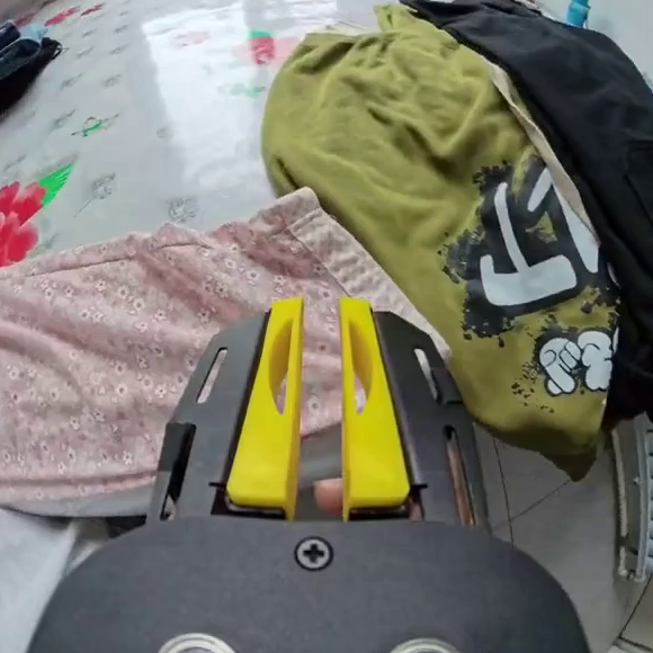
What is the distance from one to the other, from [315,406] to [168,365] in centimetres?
12.6

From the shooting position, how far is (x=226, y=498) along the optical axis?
61 mm

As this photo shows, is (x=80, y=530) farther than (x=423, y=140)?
No

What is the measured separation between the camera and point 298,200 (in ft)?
0.871

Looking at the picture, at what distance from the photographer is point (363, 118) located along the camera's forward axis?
340 mm

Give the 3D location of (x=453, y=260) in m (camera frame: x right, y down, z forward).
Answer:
(0.125, -0.063, 0.294)

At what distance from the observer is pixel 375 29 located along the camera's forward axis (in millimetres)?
439

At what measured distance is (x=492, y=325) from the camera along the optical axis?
268 millimetres

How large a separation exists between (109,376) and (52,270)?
0.439 feet

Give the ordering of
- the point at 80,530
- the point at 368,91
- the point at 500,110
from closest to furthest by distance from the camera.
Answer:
the point at 80,530 → the point at 500,110 → the point at 368,91

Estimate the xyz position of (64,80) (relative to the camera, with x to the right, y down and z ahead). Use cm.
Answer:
(-48.1, -46.0, 34.5)

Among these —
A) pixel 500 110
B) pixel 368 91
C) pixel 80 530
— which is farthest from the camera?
pixel 368 91

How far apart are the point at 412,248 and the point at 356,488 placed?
0.871 feet

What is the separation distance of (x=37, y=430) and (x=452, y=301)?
403 millimetres

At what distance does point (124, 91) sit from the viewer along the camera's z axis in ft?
1.112

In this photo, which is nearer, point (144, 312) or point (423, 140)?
point (144, 312)

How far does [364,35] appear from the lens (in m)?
0.370

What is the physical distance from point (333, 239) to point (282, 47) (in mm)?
409

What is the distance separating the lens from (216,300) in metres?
0.258

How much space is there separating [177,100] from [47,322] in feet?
1.107

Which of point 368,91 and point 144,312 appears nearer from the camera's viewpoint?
point 144,312

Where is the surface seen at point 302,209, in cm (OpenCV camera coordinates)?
(-2.0, -10.3, 26.8)

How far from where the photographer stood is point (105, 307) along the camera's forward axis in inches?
9.47
